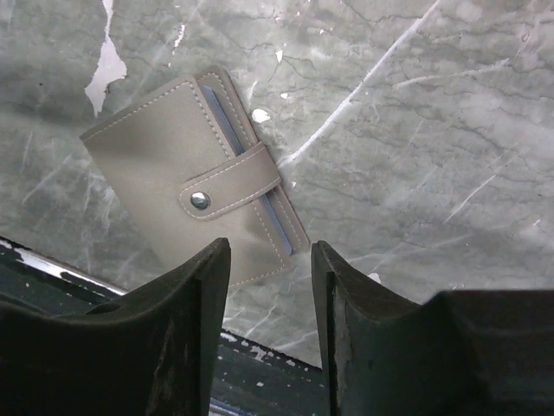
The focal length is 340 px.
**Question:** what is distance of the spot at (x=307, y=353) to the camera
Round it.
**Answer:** It's roughly 8 in from the lens.

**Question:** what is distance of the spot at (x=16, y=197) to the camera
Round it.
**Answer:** It's roughly 8 in from the lens.

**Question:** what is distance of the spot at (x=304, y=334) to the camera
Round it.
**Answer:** It's roughly 8 in from the lens.

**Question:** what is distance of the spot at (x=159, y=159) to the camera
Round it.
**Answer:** It's roughly 6 in from the lens.

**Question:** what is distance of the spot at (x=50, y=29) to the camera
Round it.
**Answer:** It's roughly 7 in from the lens.

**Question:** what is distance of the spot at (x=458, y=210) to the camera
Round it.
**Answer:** It's roughly 7 in from the lens.

